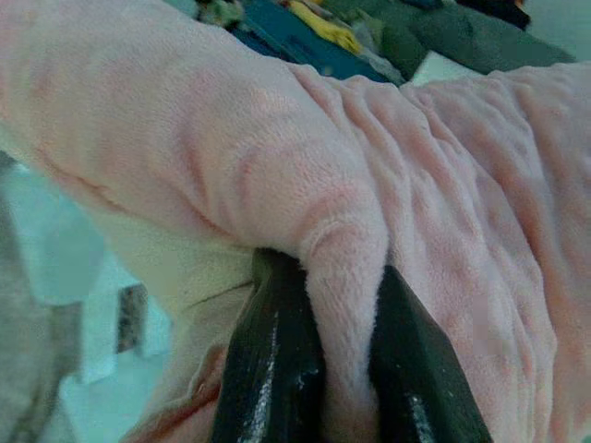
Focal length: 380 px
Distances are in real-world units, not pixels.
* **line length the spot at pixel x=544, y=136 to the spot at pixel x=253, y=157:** 6 inches
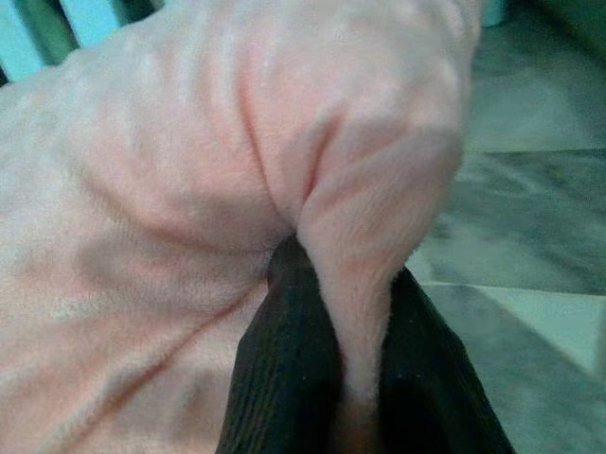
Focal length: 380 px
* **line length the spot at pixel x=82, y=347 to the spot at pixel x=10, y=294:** 1 inch
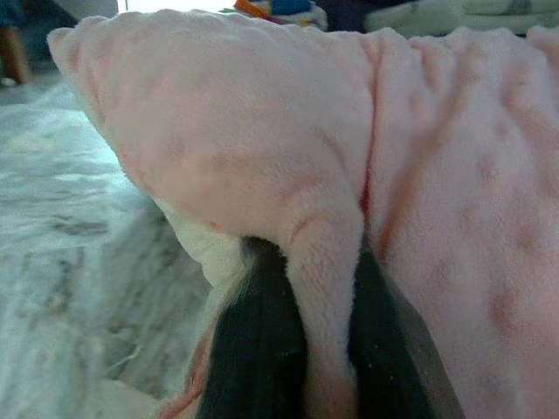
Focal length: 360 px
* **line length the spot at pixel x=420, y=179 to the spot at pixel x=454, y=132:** 1 inch
